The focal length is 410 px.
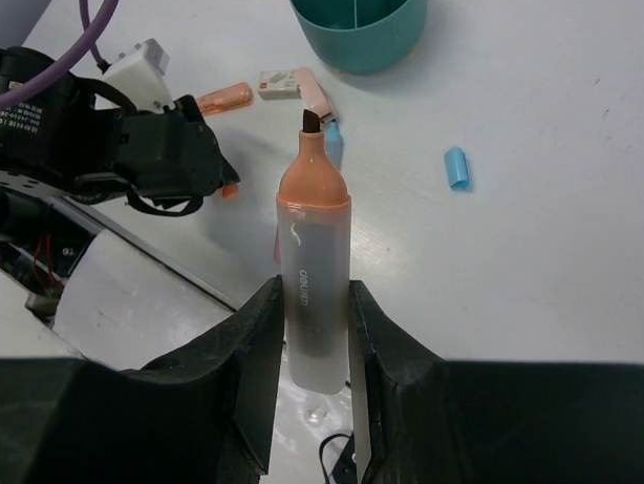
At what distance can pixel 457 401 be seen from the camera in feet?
0.105

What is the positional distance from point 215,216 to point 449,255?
0.281 metres

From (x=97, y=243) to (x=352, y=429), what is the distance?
395mm

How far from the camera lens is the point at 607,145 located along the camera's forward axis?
0.407 m

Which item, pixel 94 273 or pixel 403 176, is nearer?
pixel 403 176

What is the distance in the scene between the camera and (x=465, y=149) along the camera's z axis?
17.51 inches

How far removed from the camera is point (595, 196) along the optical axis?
1.314ft

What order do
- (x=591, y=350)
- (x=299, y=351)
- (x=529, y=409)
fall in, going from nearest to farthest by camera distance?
(x=529, y=409) → (x=299, y=351) → (x=591, y=350)

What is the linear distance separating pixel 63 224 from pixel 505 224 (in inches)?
21.92

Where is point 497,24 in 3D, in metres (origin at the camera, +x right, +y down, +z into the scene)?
(0.204, -0.252, 0.465)

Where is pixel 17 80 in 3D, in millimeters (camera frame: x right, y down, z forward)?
(-185, -98, 250)

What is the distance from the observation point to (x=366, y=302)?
11.6 cm

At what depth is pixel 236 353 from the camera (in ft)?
0.270

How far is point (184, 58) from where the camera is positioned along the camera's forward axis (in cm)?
57.7

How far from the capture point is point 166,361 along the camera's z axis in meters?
0.077

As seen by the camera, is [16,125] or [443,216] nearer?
[16,125]

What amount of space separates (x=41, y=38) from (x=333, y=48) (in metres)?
0.528

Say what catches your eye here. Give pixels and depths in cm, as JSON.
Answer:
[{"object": "white eraser", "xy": [281, 83], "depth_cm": 50.7}]
